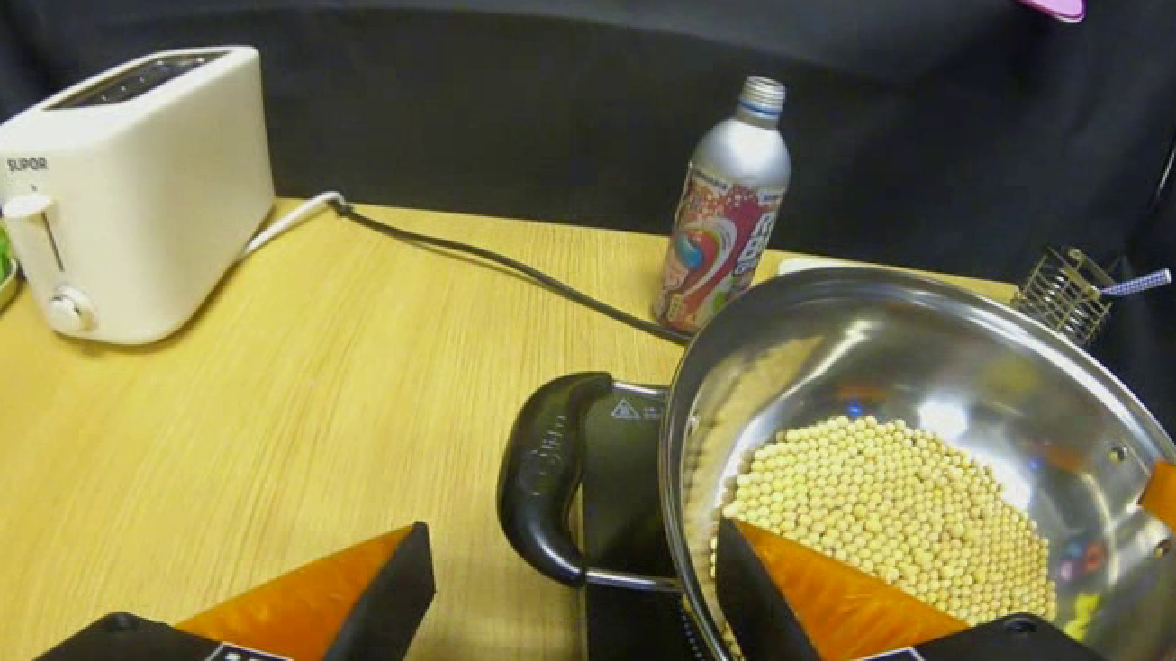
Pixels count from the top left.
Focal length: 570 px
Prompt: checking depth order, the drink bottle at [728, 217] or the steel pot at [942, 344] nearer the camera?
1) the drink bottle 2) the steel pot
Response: 2) the steel pot

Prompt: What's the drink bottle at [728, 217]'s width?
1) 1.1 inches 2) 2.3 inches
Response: 2) 2.3 inches

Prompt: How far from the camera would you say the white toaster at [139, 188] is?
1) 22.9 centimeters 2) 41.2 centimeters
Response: 1) 22.9 centimeters

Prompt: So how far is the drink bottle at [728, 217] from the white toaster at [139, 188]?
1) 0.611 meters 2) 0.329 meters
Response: 2) 0.329 meters

